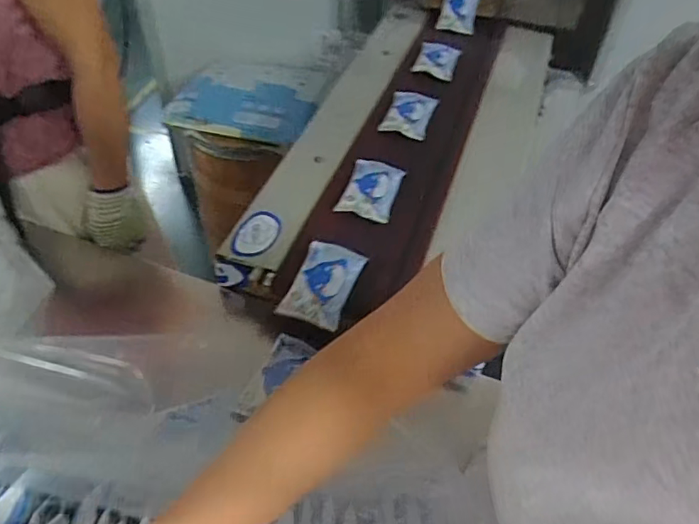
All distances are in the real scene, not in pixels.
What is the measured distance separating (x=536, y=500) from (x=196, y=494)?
8.42 inches

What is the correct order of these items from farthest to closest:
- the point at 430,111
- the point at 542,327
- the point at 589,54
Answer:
the point at 589,54 → the point at 430,111 → the point at 542,327

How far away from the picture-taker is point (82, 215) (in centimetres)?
90.3

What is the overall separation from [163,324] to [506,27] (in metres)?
1.18

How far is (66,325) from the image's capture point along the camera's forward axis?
1.14 m

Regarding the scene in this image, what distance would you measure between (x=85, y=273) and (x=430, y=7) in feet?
3.79

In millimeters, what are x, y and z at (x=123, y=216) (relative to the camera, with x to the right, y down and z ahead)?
(-392, -80, 948)

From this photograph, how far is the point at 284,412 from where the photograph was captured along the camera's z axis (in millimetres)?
367

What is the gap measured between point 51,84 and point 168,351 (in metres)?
0.75

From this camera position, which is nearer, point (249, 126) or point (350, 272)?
point (350, 272)

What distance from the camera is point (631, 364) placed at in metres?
0.23

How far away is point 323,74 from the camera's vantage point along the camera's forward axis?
1.74 m

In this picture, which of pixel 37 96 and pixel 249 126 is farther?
pixel 249 126

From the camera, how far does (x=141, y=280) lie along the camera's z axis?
1.13 meters

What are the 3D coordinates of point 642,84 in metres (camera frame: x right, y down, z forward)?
(0.124, -0.075, 0.231)

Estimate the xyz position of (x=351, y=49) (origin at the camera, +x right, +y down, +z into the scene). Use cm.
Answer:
(0.6, -70.1, 179.7)

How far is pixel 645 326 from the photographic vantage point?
0.23 m

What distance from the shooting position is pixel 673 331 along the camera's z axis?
21.5cm

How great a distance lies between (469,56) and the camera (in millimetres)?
1364

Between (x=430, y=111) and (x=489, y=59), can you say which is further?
(x=489, y=59)

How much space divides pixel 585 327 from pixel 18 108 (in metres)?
0.83

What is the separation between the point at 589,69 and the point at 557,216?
4.667 ft

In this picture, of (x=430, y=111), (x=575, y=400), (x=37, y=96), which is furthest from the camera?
(x=430, y=111)
